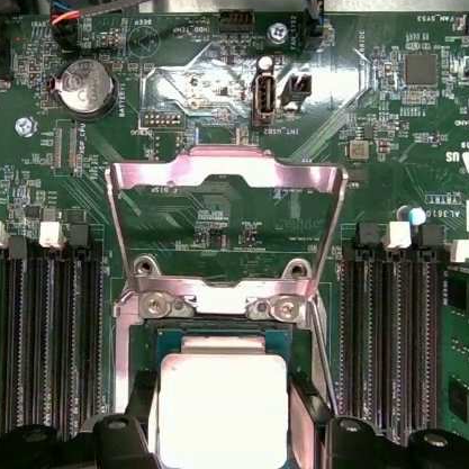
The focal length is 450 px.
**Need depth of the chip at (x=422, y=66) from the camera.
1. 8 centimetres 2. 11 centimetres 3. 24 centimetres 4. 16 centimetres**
4. 16 centimetres

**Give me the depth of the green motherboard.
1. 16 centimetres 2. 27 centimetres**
1. 16 centimetres

